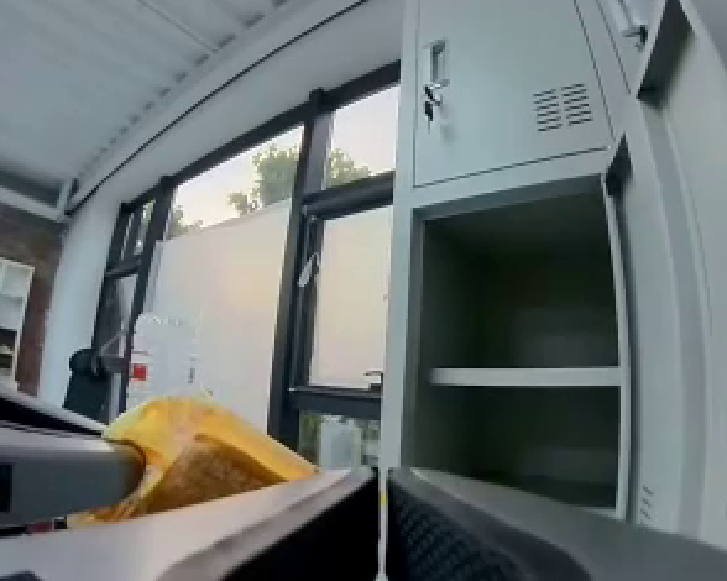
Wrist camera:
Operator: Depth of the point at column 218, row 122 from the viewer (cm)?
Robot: Approx. 221 cm.
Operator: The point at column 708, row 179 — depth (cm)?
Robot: Approx. 16 cm.
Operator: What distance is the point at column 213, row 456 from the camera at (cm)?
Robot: Approx. 15 cm.
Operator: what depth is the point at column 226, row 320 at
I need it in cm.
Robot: Approx. 192 cm.
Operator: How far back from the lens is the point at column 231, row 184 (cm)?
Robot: Approx. 225 cm.
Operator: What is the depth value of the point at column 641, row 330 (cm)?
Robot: Approx. 29 cm.
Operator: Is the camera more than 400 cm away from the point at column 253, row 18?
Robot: Nope.
